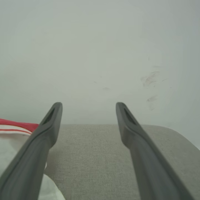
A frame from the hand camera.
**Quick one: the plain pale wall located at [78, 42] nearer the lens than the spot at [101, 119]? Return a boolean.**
True

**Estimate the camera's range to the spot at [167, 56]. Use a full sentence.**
The image puts the spot at [167, 56] at a depth of 0.574 m.

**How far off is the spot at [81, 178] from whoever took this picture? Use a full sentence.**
The estimated depth of the spot at [81, 178] from the camera is 0.248 m.

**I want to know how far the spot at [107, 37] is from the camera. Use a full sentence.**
Seen from the camera, the spot at [107, 37] lies at a depth of 0.522 m.

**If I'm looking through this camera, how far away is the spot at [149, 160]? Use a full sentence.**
The camera's distance to the spot at [149, 160] comes out to 0.066 m.

